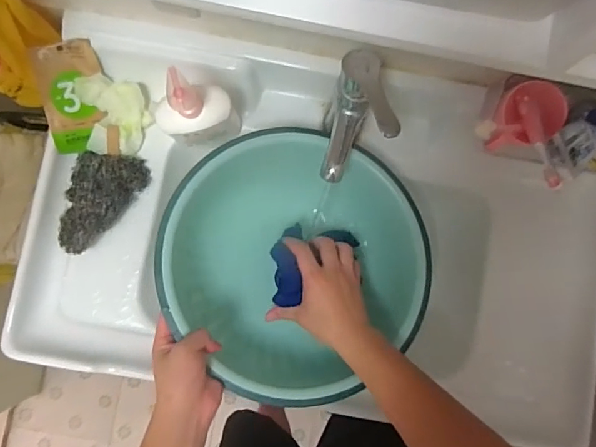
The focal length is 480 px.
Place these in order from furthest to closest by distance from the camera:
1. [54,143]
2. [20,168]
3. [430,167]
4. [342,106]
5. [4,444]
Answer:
[4,444] → [20,168] → [430,167] → [54,143] → [342,106]

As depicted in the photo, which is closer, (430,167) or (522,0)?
(522,0)

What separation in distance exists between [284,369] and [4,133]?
65.9 centimetres

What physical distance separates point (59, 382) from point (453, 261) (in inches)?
47.66

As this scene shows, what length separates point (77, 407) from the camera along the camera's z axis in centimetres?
140.0

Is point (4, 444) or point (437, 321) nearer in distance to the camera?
point (437, 321)

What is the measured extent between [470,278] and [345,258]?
0.772 feet

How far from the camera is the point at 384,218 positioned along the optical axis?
64.2 centimetres

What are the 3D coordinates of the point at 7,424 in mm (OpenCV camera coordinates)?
(-830, 573, 1360)

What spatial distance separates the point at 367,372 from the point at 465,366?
0.271 meters

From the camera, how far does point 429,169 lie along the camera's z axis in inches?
29.06

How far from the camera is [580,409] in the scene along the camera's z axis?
65.3 cm

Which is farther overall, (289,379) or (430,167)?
(430,167)

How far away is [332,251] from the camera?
62.0cm

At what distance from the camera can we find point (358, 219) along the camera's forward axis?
0.700m

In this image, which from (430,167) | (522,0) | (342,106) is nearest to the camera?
(522,0)

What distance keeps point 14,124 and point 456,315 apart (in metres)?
0.890

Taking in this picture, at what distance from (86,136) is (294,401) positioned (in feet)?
1.513

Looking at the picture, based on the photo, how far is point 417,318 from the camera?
0.600 m

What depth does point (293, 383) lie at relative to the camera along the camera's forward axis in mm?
611

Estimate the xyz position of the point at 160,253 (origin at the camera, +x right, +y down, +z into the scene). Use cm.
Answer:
(-16.3, 3.5, 56.8)

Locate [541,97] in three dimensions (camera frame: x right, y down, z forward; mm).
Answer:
(311, -162, 610)

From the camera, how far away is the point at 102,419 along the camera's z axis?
1.402 m
